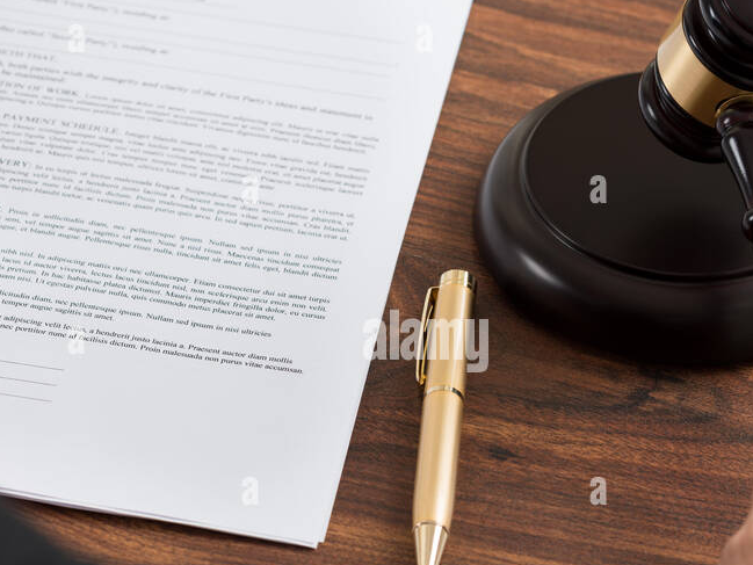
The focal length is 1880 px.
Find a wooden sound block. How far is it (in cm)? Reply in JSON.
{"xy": [663, 227], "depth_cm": 62.7}
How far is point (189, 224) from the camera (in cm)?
66.8
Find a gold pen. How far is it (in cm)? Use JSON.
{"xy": [441, 417], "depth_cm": 61.1}
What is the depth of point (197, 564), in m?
0.594
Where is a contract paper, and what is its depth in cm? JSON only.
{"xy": [115, 208], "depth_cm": 67.3}
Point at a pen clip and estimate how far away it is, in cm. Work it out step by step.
Position in the image: (425, 327)
Edges: (419, 385), (432, 283)
Apparent size = √((432 - 419)² + (385 - 283)²) = 103 px
Physical size ≈ 3.5 cm
Depth = focal length × physical size / apparent size = 1880 × 3.5 / 103 = 63.9 cm
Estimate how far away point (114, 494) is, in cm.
60.5
